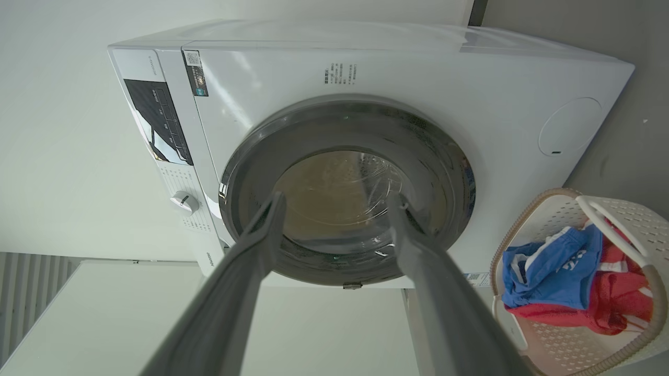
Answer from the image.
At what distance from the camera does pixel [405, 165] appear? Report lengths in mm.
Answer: 449
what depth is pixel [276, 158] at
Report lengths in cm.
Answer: 43.1
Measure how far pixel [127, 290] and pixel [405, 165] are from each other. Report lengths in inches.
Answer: 60.1
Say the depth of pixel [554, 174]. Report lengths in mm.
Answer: 494
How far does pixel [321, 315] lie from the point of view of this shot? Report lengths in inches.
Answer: 53.1
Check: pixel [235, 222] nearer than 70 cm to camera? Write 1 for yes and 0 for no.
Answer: 1
